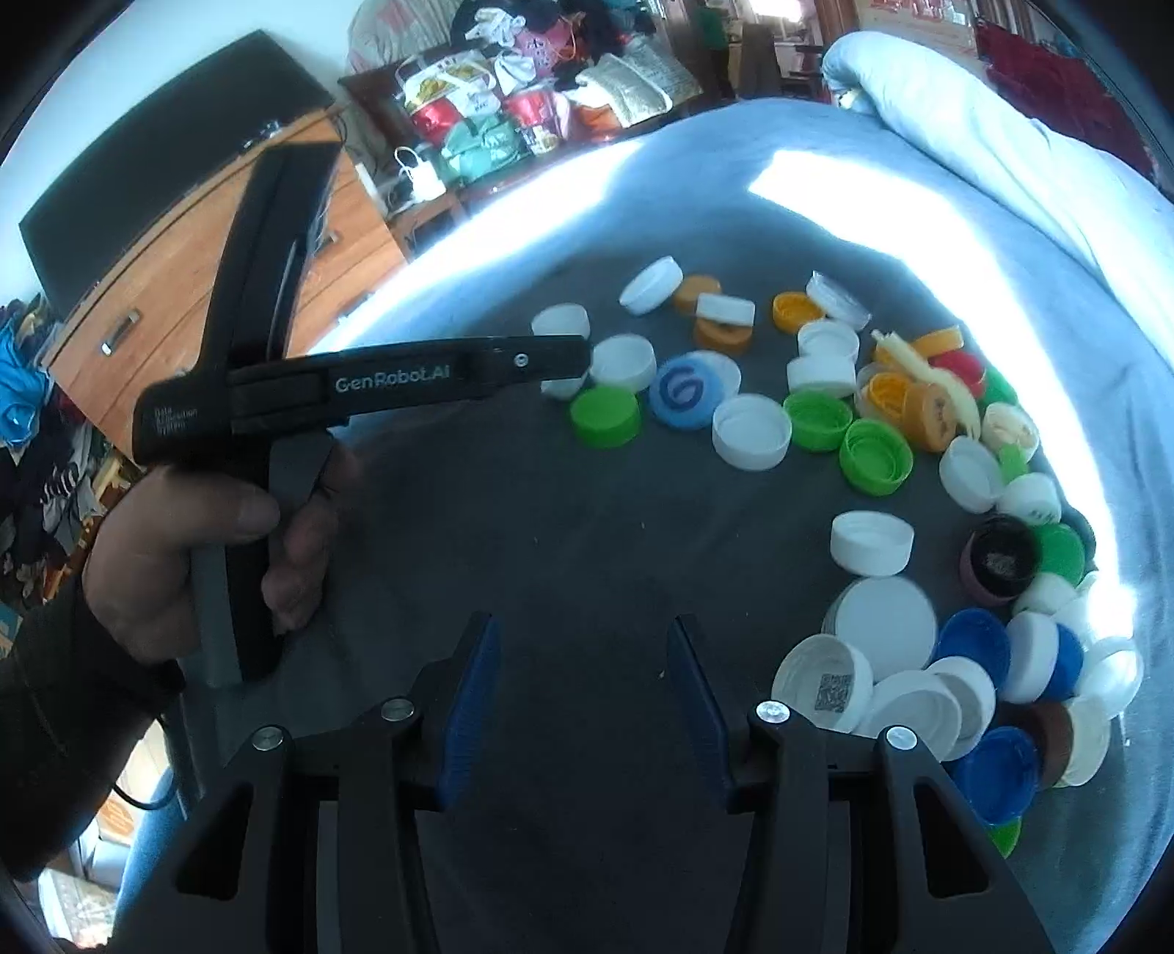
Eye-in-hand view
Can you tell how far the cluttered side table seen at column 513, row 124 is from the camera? Approx. 93.9 cm
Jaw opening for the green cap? Approx. 2.9 cm
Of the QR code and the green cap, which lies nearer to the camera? The QR code
